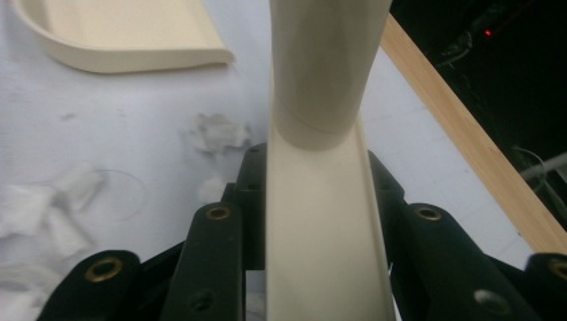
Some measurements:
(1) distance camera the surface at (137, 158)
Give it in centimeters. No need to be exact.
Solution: 14 cm, roughly.
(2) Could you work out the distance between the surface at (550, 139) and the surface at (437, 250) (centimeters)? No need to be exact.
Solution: Straight line: 153 cm.
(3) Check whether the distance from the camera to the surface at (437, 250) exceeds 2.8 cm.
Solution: Yep.
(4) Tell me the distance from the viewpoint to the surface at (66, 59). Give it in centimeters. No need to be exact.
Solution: 14 cm.
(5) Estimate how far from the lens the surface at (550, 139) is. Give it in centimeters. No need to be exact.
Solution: 117 cm or so.
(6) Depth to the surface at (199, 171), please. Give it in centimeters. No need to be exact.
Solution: Close to 15 cm.
